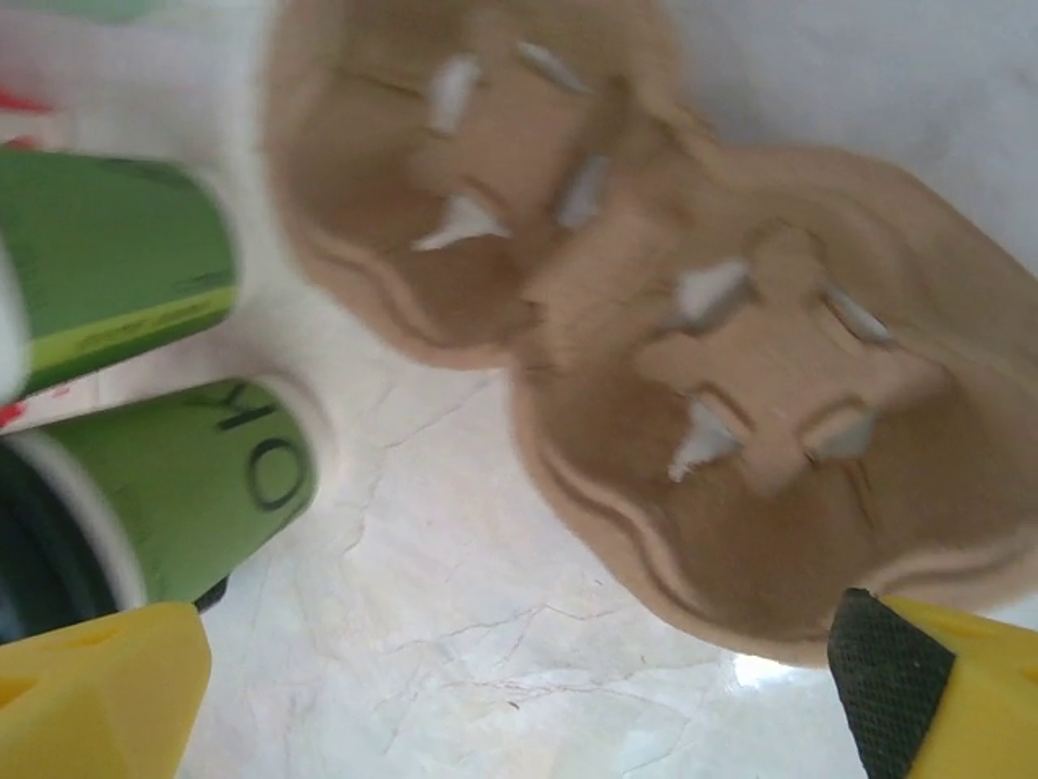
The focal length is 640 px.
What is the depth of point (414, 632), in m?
0.283
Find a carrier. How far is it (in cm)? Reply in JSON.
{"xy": [649, 325], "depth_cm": 17.7}
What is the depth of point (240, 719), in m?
0.396
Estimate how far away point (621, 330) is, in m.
0.169
